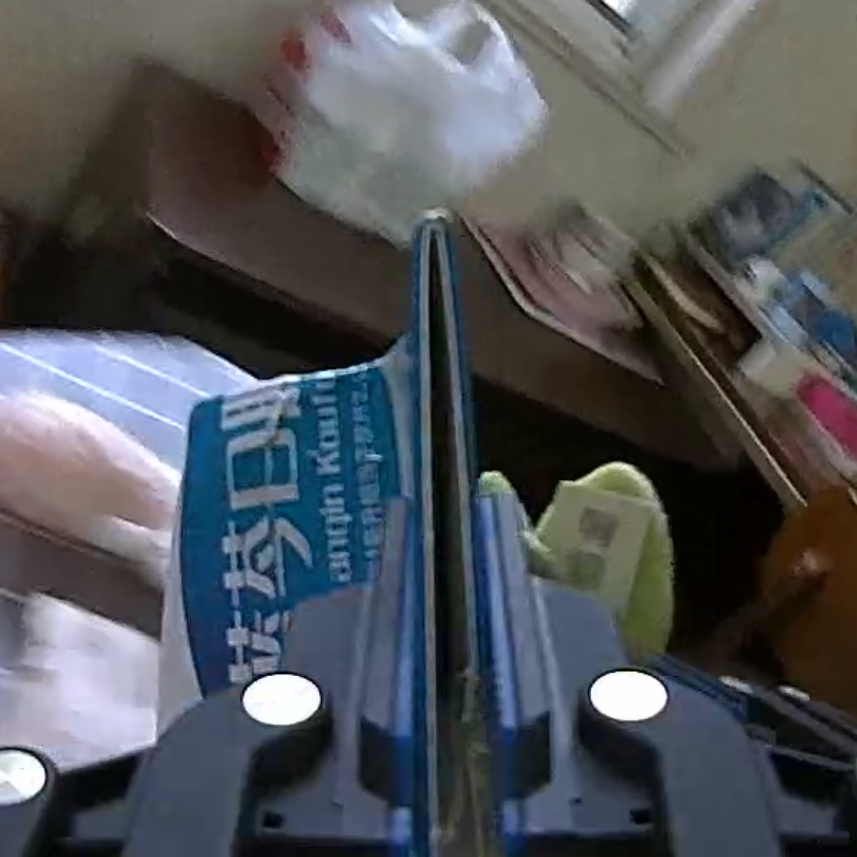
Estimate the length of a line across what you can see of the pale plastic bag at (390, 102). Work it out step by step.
True size ≈ 26.9 cm
Endpoints: (325, 13), (462, 199)
Size in pixels = √((462 - 325)² + (199 - 13)²) = 231 px
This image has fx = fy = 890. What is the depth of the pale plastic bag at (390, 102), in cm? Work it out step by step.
Distance from the camera = focal length · true size / size in pixels = 890 · 26.9 / 231 = 103.6 cm
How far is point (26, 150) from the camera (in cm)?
103.8
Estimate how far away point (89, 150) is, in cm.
104.7
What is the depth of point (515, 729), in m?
0.077
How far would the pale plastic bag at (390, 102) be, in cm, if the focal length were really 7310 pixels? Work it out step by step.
Distance from the camera = focal length · true size / size in pixels = 7310 · 26.9 / 231 = 851.3 cm
